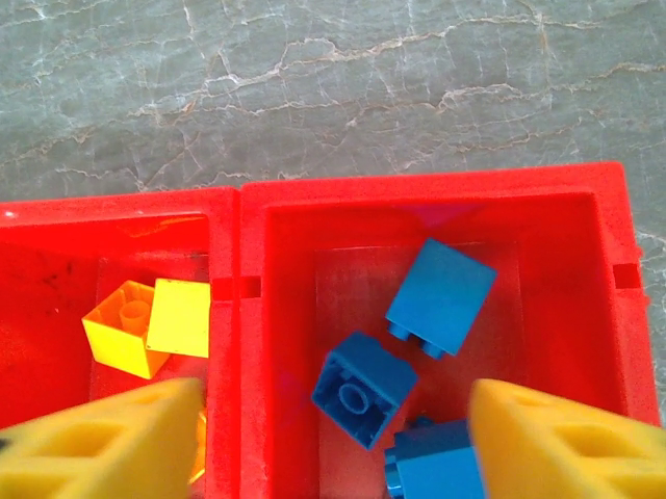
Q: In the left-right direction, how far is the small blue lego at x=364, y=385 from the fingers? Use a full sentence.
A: Lining my fingers up with the small blue lego at x=364, y=385 takes a sideways move of 1.0 centimeters right.
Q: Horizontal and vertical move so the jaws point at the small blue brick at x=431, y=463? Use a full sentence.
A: For a straight-on approach to the small blue brick at x=431, y=463, shift the end effector 2.9 centimeters right and 4.3 centimeters down.
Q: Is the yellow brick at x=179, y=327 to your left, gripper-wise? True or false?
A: True
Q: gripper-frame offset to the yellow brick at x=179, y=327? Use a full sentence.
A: In the gripper frame, the offset from the fingertips to the yellow brick at x=179, y=327 is 6.9 centimeters left, 3.7 centimeters down and 7.5 centimeters forward.
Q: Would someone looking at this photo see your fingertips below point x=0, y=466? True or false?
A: False.
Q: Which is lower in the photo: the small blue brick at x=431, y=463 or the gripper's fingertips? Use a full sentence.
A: In the photo, the small blue brick at x=431, y=463 appears lower than the gripper's fingertips.
